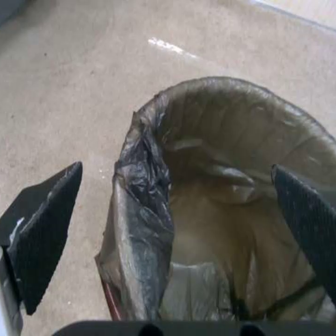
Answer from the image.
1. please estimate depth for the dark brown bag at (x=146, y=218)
6.5 inches
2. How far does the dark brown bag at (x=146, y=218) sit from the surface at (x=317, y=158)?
8.0 inches
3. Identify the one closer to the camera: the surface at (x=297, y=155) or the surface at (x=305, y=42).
The surface at (x=297, y=155)
